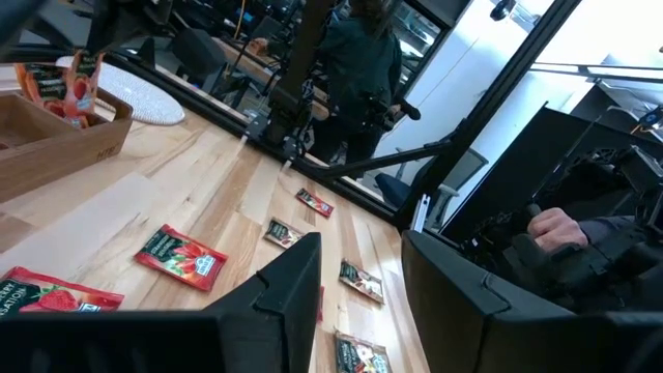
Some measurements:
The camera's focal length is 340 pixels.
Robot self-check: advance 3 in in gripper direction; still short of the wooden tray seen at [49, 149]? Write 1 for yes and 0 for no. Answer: 1
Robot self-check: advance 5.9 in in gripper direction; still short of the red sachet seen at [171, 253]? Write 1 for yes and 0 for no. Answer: 1
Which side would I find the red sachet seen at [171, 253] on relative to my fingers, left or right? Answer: Left.
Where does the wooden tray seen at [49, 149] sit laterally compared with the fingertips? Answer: 26.3 cm to the left.
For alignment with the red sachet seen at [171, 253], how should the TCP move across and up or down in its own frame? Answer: 17.1 cm to the left / 11.5 cm down.
